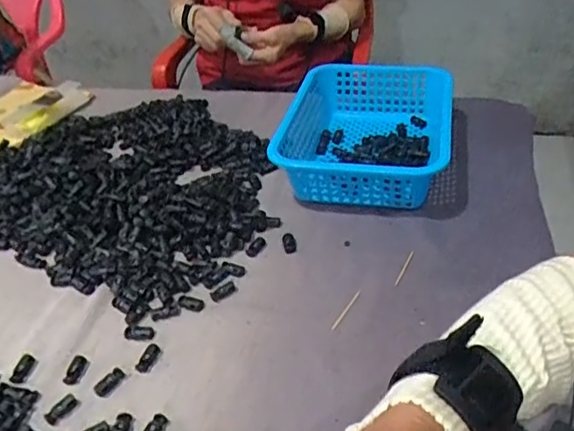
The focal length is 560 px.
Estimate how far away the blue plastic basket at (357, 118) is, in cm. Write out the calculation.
Edges: (267, 147), (451, 147)
Physical size ≈ 25.4 cm
Apparent size = 451 - 267 = 184 px
Distance = focal length * physical size / apparent size = 560 * 25.4 / 184 = 77.3 cm
